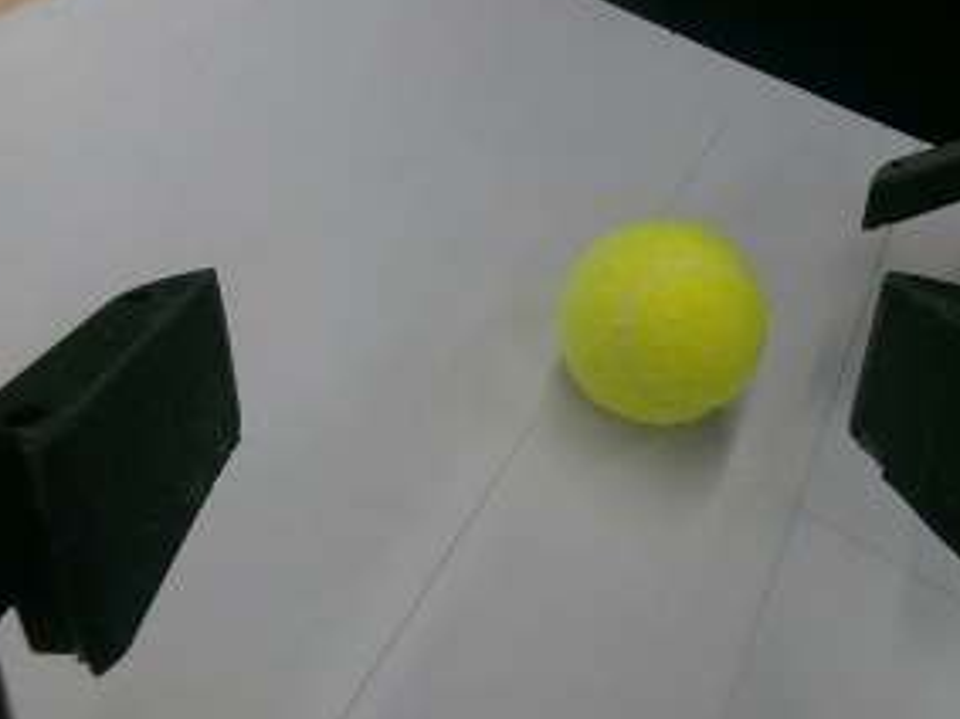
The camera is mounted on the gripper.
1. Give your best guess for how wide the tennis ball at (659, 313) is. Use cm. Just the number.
6.3
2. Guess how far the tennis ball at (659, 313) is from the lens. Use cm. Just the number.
21.5
